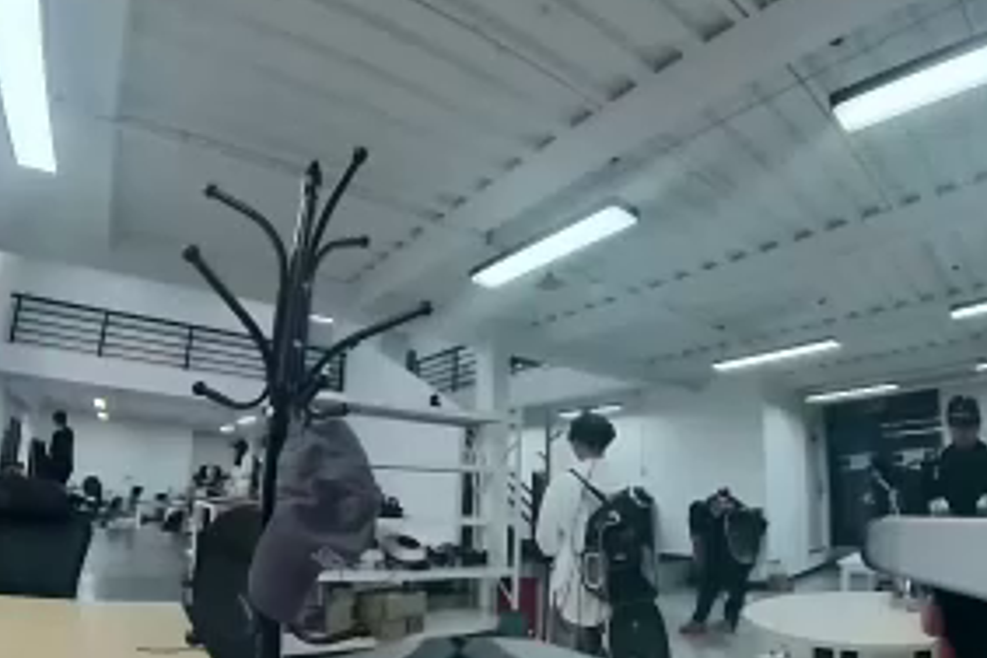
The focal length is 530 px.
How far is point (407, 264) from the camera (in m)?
3.455
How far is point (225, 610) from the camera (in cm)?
149.9
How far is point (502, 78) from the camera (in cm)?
195.5
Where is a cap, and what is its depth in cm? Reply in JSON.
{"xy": [330, 498], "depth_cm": 65.7}
